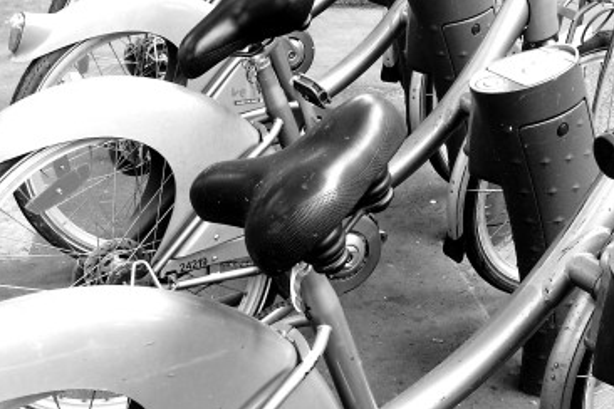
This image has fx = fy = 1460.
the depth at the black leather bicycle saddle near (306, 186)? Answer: 1.63 m.
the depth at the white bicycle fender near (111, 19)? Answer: 2.53 m.
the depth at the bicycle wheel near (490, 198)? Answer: 2.64 m.
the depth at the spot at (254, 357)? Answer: 1.77 m.
